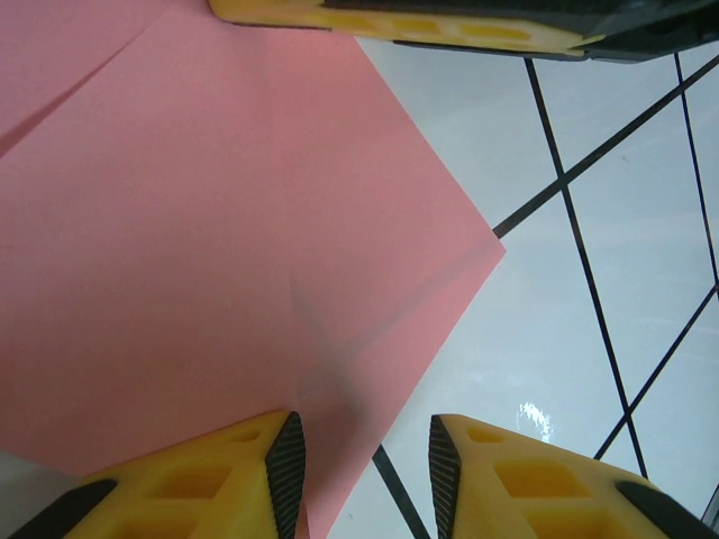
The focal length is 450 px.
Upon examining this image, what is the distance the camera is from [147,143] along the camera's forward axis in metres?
0.077

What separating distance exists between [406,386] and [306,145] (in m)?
0.063

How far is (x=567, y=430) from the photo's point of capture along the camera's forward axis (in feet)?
0.504

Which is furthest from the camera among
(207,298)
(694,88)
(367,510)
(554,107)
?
(694,88)

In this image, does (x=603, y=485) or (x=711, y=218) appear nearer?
(x=603, y=485)

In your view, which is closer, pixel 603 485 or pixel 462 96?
pixel 603 485

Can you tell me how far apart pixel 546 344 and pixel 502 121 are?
72 millimetres

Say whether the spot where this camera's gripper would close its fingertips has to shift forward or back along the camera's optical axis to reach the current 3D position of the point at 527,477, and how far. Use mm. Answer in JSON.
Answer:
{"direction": "back", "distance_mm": 24}

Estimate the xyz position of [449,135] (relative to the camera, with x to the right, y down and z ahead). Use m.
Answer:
(0.024, -0.036, 0.117)

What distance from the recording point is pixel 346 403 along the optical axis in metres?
0.103

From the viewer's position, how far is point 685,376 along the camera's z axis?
20.6 centimetres

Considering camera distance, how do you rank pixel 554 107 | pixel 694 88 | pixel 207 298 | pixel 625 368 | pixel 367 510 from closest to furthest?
pixel 207 298, pixel 367 510, pixel 554 107, pixel 625 368, pixel 694 88

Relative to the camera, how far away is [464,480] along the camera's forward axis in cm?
6.7

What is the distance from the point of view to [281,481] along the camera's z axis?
8.0 centimetres

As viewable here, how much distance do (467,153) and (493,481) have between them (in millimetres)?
85

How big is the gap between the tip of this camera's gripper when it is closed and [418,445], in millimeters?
28

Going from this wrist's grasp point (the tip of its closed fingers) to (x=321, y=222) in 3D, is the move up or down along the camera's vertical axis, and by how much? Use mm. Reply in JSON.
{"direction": "up", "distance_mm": 45}

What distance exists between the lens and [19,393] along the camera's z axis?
6.9cm

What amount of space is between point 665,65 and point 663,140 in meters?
0.030

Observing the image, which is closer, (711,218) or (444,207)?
(444,207)

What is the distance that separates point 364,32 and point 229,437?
2.94 inches

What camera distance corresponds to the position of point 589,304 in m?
0.157

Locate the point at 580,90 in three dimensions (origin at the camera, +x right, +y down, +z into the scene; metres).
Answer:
(0.075, -0.061, 0.149)

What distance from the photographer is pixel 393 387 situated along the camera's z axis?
110 millimetres

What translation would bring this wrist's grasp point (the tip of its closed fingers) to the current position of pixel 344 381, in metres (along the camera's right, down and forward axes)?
(-0.004, -0.009, 0.008)

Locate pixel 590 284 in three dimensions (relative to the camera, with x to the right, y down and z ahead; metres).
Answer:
(0.083, 0.004, 0.157)

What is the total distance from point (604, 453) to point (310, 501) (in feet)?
0.418
